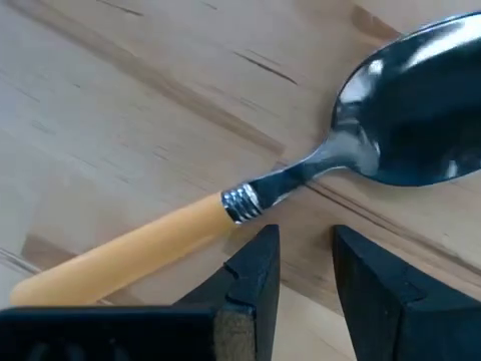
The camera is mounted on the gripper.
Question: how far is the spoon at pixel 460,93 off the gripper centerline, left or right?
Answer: 38 mm right.

